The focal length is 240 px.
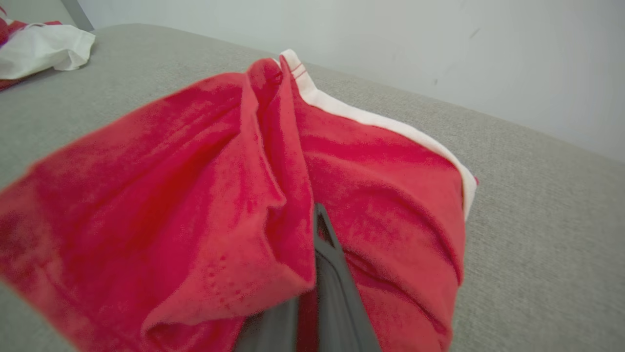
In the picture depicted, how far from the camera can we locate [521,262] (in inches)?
5.05

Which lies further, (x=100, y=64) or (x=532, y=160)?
(x=100, y=64)

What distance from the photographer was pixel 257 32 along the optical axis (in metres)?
0.598

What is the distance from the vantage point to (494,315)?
11.2 centimetres

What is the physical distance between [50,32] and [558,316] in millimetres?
545

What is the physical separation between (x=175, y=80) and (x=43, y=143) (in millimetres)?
122

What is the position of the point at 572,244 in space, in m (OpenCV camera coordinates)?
(0.159, 0.042, 0.136)

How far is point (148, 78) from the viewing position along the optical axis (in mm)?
249

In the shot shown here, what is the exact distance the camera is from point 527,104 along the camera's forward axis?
0.393m

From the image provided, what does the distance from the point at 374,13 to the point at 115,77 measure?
1.359ft

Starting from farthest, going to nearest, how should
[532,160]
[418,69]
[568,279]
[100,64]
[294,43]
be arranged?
[294,43]
[418,69]
[100,64]
[532,160]
[568,279]

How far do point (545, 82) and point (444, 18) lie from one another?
188mm

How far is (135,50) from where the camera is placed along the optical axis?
0.306 m

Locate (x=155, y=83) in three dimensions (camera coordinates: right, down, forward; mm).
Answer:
(-159, -94, 242)

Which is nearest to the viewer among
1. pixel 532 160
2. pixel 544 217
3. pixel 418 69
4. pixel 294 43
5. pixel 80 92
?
pixel 544 217

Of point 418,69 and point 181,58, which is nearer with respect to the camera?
point 181,58

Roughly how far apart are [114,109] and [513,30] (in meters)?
0.517

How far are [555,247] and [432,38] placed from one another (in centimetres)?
39.2

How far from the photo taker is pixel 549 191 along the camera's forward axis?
163 mm

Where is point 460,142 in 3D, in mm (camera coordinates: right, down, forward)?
(124, -28, 196)

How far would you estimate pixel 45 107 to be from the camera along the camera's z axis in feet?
0.733

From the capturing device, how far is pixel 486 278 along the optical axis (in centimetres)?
12.3

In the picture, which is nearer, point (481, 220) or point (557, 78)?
point (481, 220)
